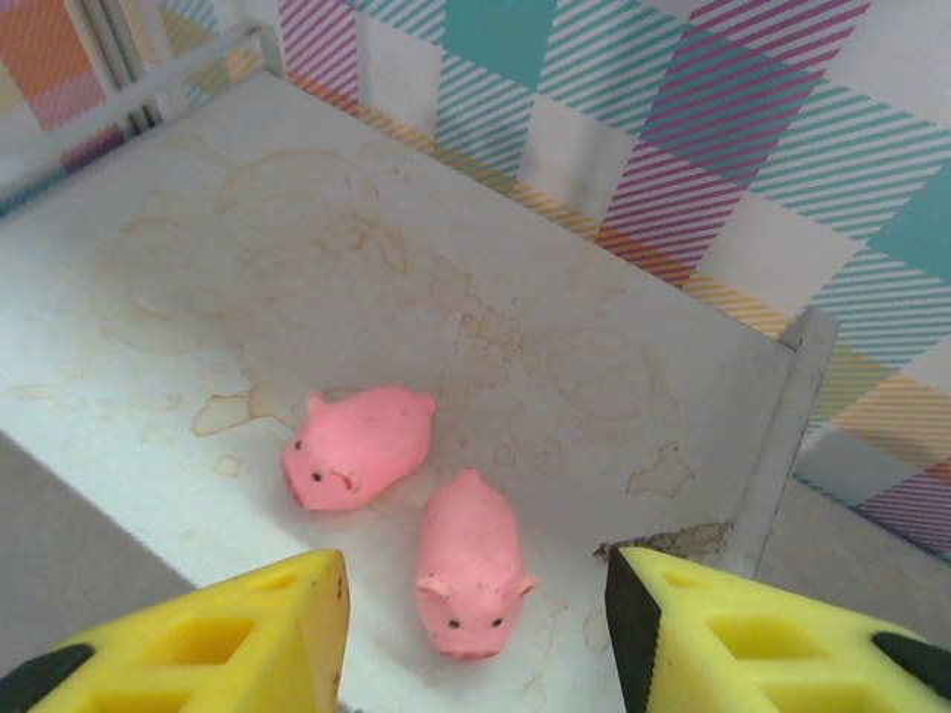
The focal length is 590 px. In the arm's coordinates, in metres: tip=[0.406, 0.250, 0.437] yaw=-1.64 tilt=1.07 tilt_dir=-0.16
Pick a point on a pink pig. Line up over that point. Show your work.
Pink pig: pixel (473, 583)
Spot straight below the gripper: (433, 647)
Gap right in the picture ≈ 0.009 m
Gap up in the picture ≈ 0.014 m
Picture right, in the arm's axes = (cos(yaw), sin(yaw)) = (cos(-1.64), sin(-1.64)) = (-0.069, -0.998)
Picture up, in the arm's axes = (-sin(yaw), cos(yaw)) = (0.998, -0.069)
Move = gap right · picture right + gap up · picture up = 0.009 · (-0.069, -0.998) + 0.014 · (0.998, -0.069) = (0.013, -0.010) m
Target = tip + move = (0.406, 0.250) + (0.013, -0.010) = (0.419, 0.240) m
Distance to move = √(0.013² + (-0.010)²) = 0.016 m
Already lined up (within 0.02 m)? 0.016 < 0.02, so yes
